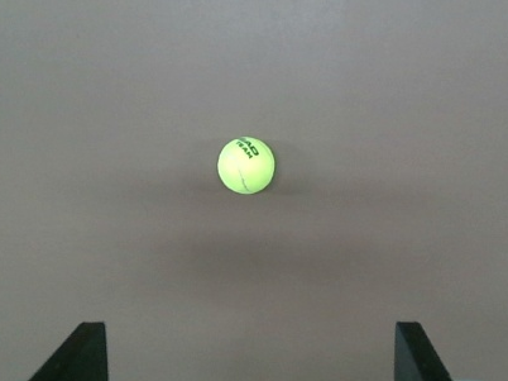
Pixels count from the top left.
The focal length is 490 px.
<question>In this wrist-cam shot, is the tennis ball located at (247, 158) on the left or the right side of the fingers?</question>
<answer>left</answer>
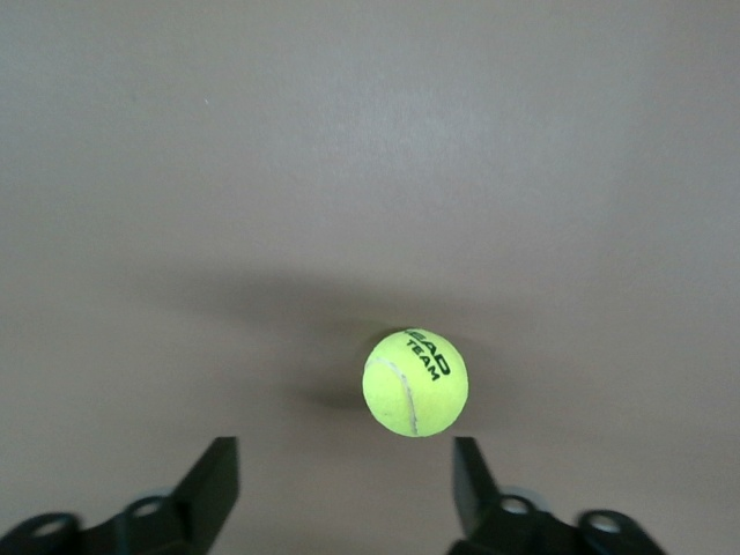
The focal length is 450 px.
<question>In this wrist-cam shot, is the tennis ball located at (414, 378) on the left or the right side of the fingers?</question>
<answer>right</answer>
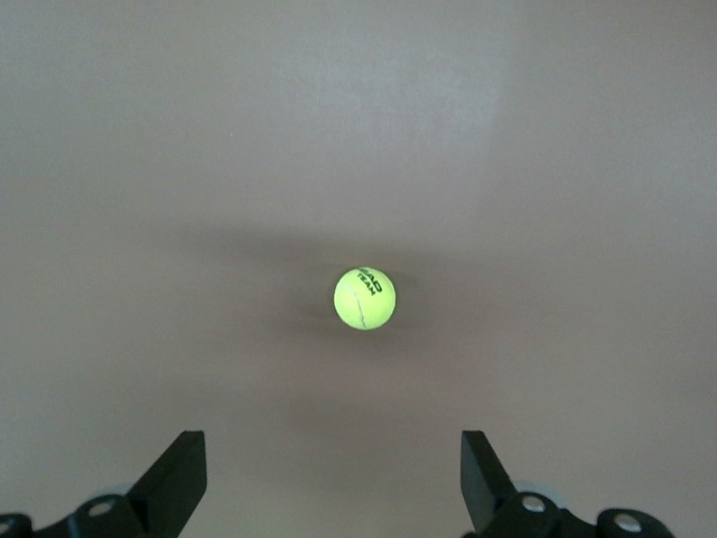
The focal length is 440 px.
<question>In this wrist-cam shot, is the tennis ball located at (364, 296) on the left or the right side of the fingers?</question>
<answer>right</answer>
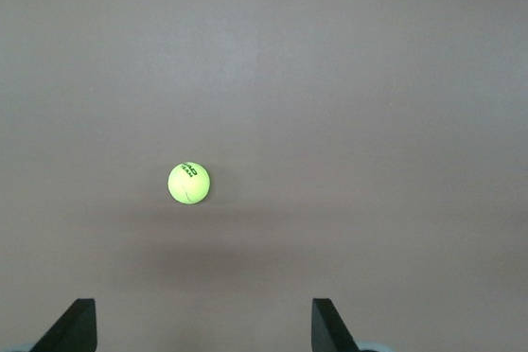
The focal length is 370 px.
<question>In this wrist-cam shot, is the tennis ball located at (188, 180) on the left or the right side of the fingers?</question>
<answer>left</answer>
